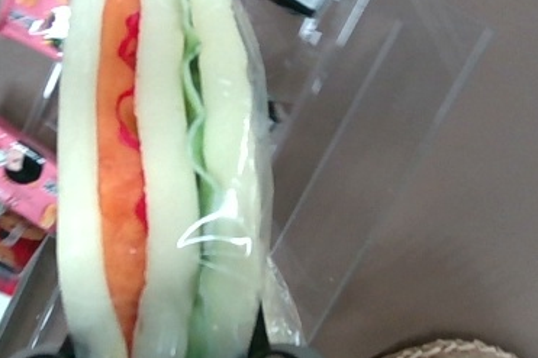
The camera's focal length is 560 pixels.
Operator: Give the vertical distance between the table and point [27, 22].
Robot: Its height is 6.8 cm.
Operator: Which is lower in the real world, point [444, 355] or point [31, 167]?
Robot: It's point [444, 355].
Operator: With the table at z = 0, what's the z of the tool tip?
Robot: The drop is 32.4 cm.
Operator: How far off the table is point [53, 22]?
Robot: It's 6.8 cm up.
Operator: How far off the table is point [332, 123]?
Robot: Its height is 0.0 cm.
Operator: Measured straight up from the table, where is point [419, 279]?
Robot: It's 0.0 cm up.
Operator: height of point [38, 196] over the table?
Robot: Its height is 6.7 cm.
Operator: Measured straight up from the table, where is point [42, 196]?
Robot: Its height is 6.7 cm.
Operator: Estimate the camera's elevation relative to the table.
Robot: The camera is at 46.6 cm.
